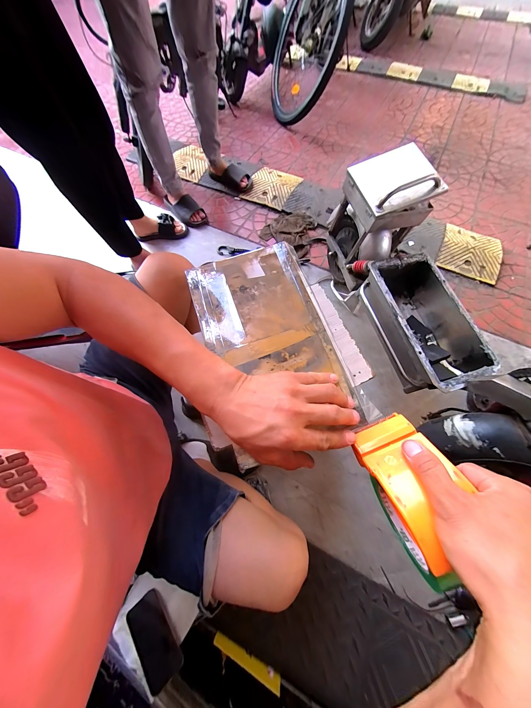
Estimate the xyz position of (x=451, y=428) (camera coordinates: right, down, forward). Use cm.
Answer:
(43.1, 17.3, 53.4)

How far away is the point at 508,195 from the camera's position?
1.249 m

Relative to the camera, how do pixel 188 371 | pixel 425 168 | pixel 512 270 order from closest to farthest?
pixel 188 371, pixel 425 168, pixel 512 270

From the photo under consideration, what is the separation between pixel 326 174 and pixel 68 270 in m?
1.499

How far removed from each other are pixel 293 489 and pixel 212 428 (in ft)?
1.599

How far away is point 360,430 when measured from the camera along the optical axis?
293 mm

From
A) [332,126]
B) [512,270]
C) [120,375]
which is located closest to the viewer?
[120,375]

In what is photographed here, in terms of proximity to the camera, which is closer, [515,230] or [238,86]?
[515,230]

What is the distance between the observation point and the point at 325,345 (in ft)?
1.106

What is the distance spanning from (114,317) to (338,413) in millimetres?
278

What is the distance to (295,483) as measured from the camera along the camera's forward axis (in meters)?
0.744

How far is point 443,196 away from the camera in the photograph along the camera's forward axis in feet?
4.019

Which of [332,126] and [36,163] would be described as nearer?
[36,163]

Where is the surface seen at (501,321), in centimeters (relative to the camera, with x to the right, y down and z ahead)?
(91.9, -12.8, 89.8)

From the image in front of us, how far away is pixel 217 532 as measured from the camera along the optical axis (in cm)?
38.9

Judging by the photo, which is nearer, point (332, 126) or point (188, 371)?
point (188, 371)

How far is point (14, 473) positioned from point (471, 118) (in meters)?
2.751

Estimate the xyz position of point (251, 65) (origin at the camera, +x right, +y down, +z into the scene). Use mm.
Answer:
(-95, -1975, 1575)

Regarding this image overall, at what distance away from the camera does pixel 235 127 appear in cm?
145.3

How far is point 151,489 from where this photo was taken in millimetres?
363

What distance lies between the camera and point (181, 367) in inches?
10.65

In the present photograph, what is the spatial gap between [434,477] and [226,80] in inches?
94.97

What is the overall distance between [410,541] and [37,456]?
15.27 inches
